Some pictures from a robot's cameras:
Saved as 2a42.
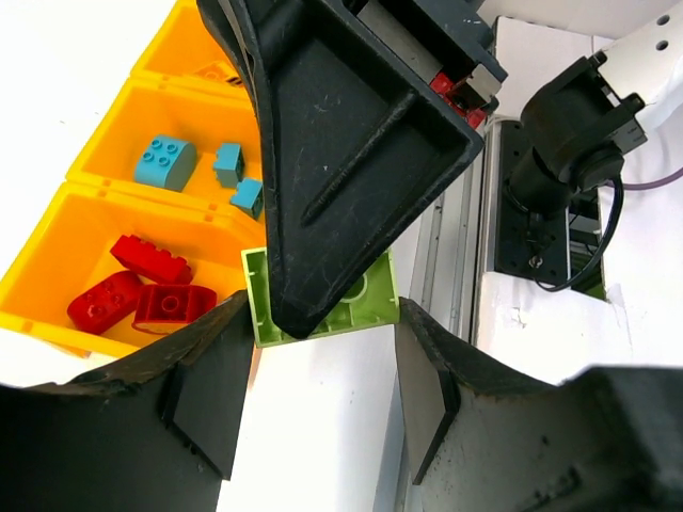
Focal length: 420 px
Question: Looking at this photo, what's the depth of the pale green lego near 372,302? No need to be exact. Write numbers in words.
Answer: five inches

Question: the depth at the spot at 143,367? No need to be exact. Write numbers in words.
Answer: three inches

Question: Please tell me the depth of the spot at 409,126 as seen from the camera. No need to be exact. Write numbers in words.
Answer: five inches

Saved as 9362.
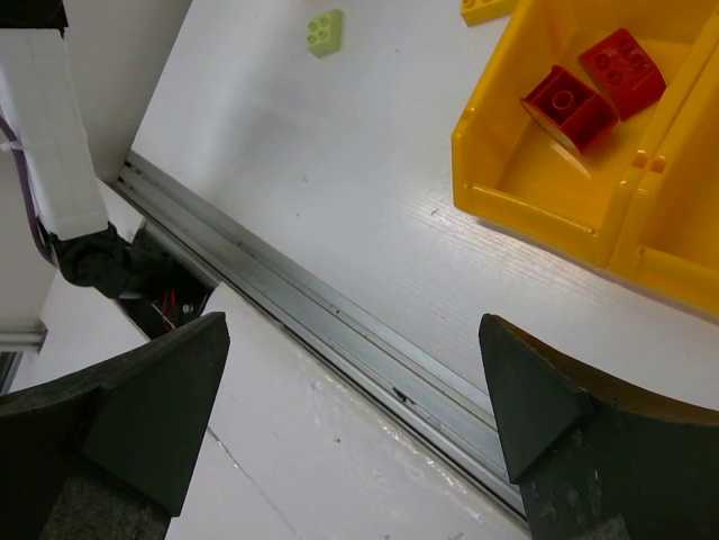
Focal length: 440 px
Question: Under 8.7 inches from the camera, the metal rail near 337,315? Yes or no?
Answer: no

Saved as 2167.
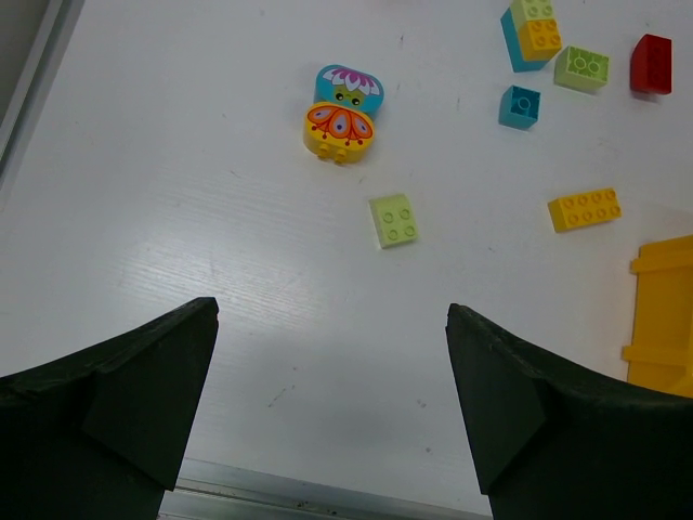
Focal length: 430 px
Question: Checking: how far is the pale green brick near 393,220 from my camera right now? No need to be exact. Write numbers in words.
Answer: fifteen inches

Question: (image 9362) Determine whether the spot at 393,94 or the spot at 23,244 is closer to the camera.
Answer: the spot at 393,94

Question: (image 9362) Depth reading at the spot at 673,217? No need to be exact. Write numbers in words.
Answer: eleven inches

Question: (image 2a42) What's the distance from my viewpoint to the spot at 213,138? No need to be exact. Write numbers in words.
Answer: sixteen inches

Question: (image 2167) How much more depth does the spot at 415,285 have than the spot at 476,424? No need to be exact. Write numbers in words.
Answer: eleven inches

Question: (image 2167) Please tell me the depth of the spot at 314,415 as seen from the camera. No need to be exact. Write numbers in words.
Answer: fourteen inches

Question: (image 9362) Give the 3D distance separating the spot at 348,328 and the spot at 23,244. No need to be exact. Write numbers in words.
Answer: twenty-four inches

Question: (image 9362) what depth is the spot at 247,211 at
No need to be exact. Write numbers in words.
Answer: twenty-one inches

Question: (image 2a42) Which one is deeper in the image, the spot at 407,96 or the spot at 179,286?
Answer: the spot at 179,286

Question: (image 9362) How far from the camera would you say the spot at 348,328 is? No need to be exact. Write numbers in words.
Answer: seventeen inches

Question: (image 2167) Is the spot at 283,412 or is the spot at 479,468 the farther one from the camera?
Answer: the spot at 283,412

